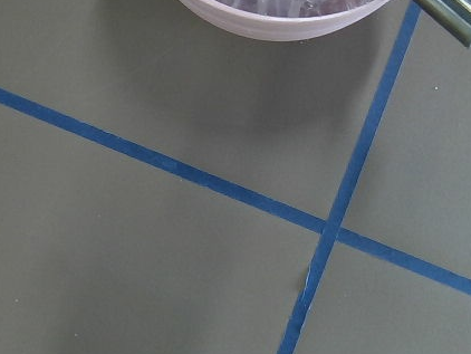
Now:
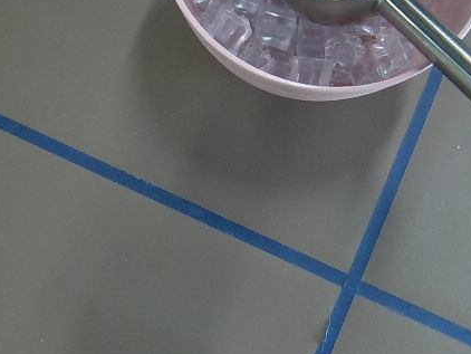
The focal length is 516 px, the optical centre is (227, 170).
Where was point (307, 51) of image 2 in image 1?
out of view
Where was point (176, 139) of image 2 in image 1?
[146, 91]
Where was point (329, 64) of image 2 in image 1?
[297, 1]
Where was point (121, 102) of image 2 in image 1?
[87, 56]
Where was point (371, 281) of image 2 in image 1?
[350, 228]
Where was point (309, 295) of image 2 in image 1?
[288, 243]
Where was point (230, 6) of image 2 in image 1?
out of view
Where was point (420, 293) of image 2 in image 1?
[401, 237]
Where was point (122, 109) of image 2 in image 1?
[89, 64]
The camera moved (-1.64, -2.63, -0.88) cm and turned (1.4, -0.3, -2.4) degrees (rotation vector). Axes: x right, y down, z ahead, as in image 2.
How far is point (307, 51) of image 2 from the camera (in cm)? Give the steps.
In image 1: out of view, so can't triangulate
Depth by eye ≈ 33.9 cm
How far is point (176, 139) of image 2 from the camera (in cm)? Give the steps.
In image 1: (146, 91)
Lens distortion: small
With the camera's turn undone = (146, 91) rotated by (-1.4, 0.3, 2.4) degrees = (152, 101)
Shift in y = 101 − 139 = -38 px
Pixels from centre = 101 − 170 = -69 px
Depth = (focal length × move down − pixels from centre × move ahead) / shift = (516 × (-2.63) − (-69) × (-0.88)) / (-38) = (-1357.08 − 60.72) / (-38) = -1417.8 / (-38) = 37.3 cm
